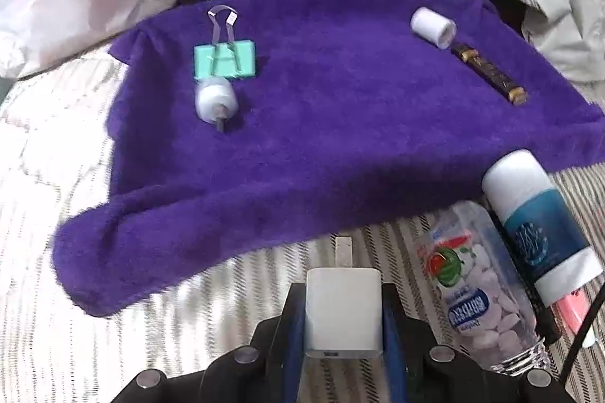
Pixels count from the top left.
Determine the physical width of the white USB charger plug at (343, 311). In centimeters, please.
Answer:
The white USB charger plug at (343, 311): about 2.5 centimeters.
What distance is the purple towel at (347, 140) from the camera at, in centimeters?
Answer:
Depth: 18.6 centimeters.
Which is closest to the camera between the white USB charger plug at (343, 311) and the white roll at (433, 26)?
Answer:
Closer: the white USB charger plug
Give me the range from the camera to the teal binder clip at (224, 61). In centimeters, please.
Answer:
Looks like 19.8 centimeters.
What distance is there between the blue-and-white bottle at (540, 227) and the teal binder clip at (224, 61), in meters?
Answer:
Around 0.217 meters.
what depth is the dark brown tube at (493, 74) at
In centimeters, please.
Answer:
Close to 23.6 centimeters.
